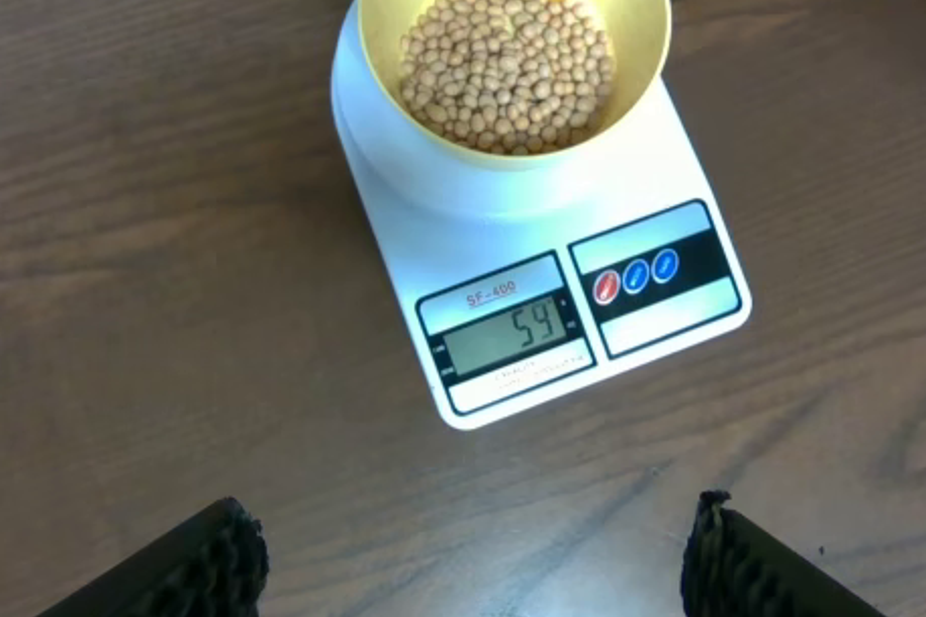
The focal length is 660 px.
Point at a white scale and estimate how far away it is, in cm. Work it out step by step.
Pixel: (563, 263)
Edge pixels: (375, 231), (678, 117)
Size in the image = sqrt((678 - 375)**2 + (231 - 117)**2) = 324 px
Real size ~ 14.9 cm
Distance from the camera = focal length * real size / size in the image = 660 * 14.9 / 324 = 30.4 cm
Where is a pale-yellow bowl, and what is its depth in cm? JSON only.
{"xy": [633, 27], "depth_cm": 26.8}
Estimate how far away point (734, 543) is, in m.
0.084
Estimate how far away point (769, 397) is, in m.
0.307
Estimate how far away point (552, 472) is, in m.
0.300
